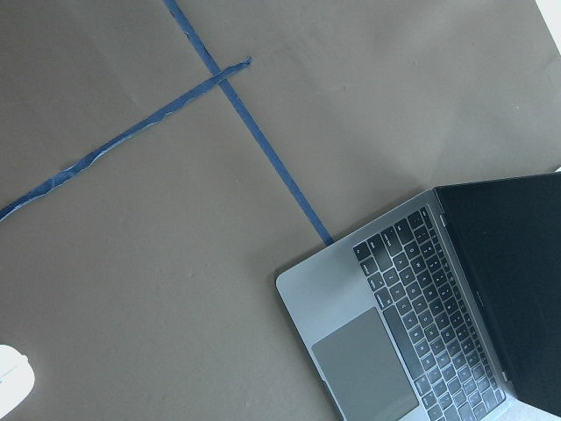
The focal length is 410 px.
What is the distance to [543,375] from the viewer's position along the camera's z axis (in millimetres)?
455

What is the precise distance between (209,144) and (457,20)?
32.8 centimetres

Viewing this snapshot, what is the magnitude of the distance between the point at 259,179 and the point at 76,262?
18.5 cm

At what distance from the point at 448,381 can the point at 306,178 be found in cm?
29.8

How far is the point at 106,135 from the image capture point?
0.37 m

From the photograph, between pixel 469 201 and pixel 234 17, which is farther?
pixel 469 201

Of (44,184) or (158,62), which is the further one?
(158,62)

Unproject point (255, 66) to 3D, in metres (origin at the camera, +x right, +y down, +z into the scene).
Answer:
(-0.025, -0.146, 0.406)

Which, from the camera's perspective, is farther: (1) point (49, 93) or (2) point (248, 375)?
(2) point (248, 375)

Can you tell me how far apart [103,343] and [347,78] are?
1.173 feet

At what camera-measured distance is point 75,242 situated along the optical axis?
1.190 ft

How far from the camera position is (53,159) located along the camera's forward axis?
0.35 m

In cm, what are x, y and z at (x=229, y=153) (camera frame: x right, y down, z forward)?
(-5.1, -5.8, 40.1)

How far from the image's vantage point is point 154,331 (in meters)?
0.39

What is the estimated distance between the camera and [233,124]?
15.81 inches

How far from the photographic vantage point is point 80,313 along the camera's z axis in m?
0.37

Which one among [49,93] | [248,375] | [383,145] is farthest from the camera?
[383,145]

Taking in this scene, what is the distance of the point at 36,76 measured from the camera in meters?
0.35

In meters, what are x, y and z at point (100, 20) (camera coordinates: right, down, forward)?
(-0.161, -0.171, 0.362)

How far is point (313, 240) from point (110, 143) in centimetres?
21.9

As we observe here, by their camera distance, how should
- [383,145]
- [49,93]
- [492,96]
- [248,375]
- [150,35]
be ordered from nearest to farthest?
[49,93]
[150,35]
[248,375]
[383,145]
[492,96]

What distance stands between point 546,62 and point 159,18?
0.47 meters

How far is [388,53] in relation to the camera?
0.45 m
